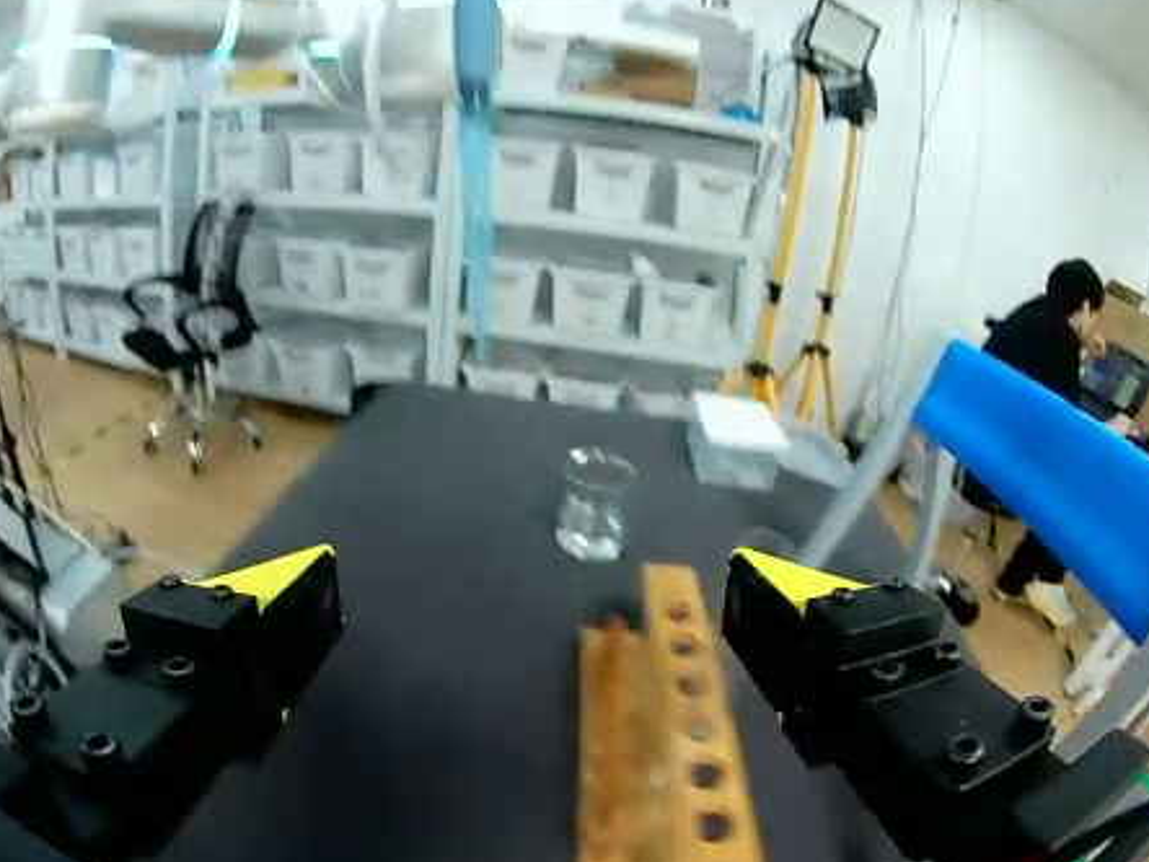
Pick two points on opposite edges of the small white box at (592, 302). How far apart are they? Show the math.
Real size ≈ 24.4 cm
Edges: (556, 297), (625, 307)
Apparent size = √((625 - 556)² + (307 - 297)²) = 70 px
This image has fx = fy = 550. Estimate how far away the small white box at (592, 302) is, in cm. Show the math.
Depth = focal length × real size / apparent size = 550 × 24.4 / 70 = 191.7 cm
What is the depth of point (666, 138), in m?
2.11
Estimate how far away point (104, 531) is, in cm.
129.1
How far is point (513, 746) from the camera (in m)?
0.28
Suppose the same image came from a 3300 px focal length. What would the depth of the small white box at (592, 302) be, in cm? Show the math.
Depth = focal length × real size / apparent size = 3300 × 24.4 / 70 = 1150.3 cm
